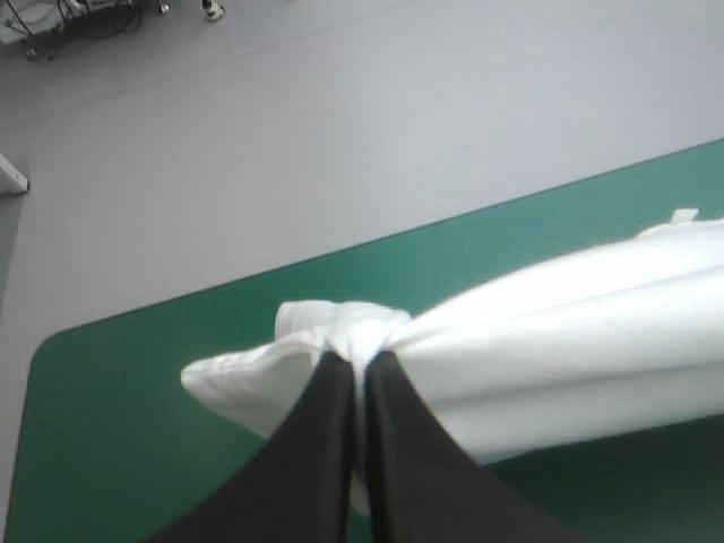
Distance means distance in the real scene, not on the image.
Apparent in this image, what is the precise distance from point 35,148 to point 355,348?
90.88 inches

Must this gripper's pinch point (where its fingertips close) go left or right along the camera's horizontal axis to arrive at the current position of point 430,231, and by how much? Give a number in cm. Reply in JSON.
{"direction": "right", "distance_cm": 7.4}

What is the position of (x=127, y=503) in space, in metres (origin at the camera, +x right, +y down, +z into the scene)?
(-0.201, 0.227, 0.493)

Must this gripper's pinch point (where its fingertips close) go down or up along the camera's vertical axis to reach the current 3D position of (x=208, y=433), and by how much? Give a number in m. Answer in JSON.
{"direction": "down", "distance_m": 0.143}

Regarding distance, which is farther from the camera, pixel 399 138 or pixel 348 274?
pixel 399 138

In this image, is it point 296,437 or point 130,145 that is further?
point 130,145

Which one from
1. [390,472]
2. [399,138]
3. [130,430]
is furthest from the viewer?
[399,138]

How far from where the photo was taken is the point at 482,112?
1655 millimetres

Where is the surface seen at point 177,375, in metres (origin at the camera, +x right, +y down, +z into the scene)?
(-0.177, 0.129, 0.552)

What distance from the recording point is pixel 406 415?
0.089 metres

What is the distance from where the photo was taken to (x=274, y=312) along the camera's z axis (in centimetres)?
57.1

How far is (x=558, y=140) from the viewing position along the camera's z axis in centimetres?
153.1

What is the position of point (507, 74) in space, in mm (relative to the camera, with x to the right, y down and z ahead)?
(457, -519, 1717)

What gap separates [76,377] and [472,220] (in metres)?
0.436

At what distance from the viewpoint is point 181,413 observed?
1.740 ft

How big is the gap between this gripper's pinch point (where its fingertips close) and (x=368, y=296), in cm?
43.4

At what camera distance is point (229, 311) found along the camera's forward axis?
584 mm

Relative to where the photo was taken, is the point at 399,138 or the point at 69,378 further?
the point at 399,138

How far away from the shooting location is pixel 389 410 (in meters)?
0.090

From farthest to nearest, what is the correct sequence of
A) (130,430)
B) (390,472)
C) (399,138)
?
(399,138), (130,430), (390,472)

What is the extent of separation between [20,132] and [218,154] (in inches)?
34.97

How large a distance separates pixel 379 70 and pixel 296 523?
6.260 feet

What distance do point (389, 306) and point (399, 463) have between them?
1.538ft

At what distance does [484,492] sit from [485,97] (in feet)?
5.645

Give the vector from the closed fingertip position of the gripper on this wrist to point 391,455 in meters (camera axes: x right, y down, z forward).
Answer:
(0.003, -0.002, -0.042)

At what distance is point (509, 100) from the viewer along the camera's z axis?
1654 mm

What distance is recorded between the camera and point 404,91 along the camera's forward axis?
1.787 metres
